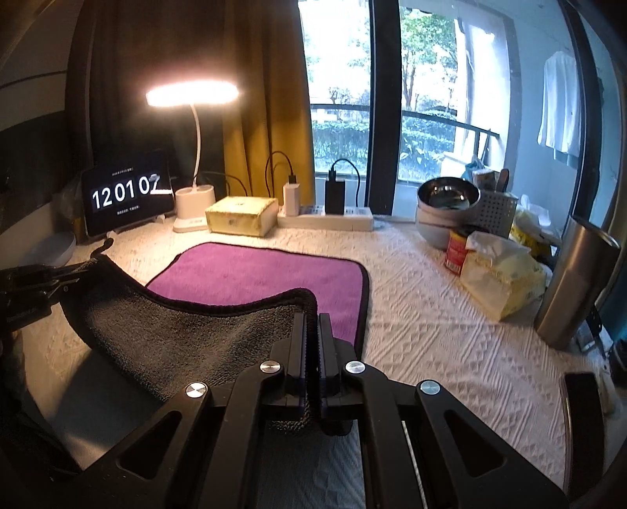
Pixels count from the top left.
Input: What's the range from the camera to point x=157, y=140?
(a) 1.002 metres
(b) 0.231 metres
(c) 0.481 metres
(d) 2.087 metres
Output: c
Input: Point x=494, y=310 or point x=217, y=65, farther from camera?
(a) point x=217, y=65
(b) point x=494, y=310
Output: a
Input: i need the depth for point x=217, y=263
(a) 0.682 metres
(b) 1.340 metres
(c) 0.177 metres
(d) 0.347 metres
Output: d
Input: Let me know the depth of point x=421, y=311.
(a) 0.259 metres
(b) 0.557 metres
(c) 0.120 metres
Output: a
